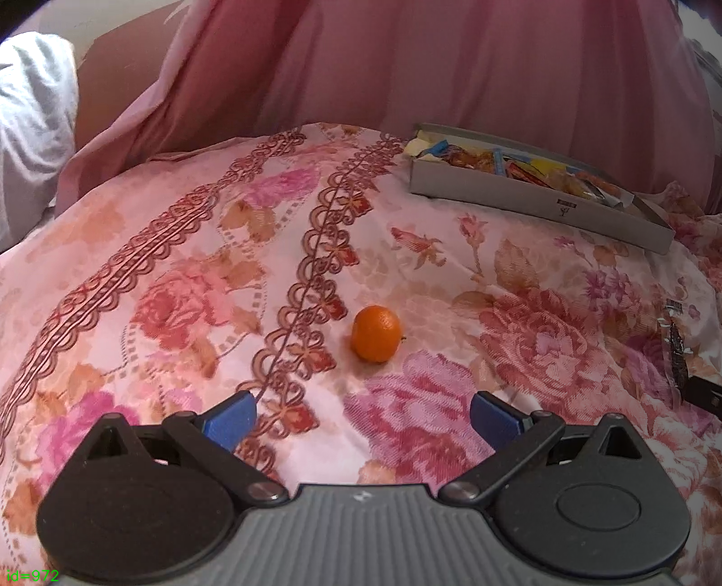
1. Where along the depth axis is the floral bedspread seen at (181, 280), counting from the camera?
23.6 centimetres
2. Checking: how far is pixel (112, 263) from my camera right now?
23.2 centimetres
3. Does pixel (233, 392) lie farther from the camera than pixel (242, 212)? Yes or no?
no
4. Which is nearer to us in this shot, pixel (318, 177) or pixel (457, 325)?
pixel (457, 325)
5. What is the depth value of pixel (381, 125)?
58.3 centimetres
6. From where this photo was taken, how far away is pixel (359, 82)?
48.8 centimetres
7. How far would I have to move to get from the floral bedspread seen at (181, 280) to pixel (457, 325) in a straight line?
21.8 centimetres
